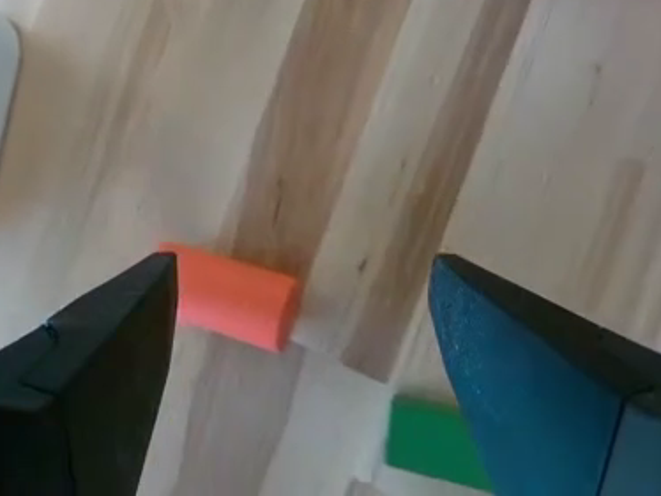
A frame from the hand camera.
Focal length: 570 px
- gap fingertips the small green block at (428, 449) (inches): 5.3
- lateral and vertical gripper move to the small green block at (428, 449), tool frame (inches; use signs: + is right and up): (2.0, -4.2)
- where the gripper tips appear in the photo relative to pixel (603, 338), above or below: above
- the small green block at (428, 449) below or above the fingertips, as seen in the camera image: below
